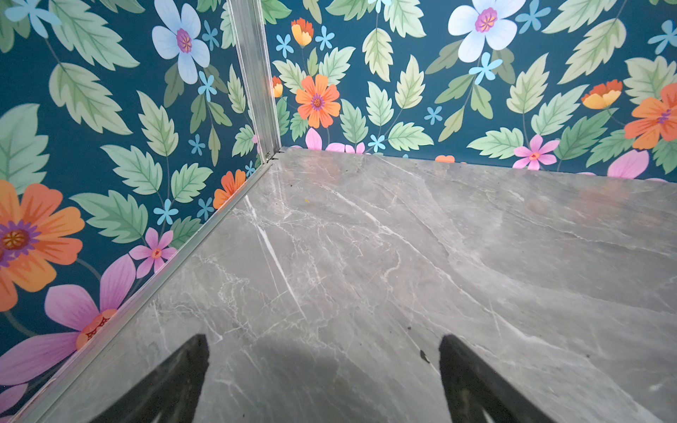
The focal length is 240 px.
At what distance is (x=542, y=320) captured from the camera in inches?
7.49

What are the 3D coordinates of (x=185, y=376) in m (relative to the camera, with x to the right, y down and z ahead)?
(-0.042, 0.046, 0.071)

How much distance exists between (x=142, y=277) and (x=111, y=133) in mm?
161

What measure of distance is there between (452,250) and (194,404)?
9.80 inches

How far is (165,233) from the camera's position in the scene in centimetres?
31.9

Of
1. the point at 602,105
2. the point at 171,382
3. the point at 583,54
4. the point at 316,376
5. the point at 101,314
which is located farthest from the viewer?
the point at 602,105

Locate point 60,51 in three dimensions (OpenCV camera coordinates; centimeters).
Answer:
(-22.7, -13.1, 20.2)

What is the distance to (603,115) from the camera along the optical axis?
0.34 m

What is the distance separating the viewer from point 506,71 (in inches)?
13.49

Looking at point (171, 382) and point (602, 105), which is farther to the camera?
point (602, 105)

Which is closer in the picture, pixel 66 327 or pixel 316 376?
pixel 316 376

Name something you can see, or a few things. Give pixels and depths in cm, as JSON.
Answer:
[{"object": "floral walls", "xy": [109, 110], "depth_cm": 24.2}]

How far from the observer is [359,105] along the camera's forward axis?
16.81 inches

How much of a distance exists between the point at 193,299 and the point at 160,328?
0.103 feet

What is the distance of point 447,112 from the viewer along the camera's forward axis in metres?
0.39

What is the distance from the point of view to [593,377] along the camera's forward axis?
0.16m

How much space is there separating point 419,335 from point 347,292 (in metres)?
0.07

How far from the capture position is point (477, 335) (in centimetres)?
18.4
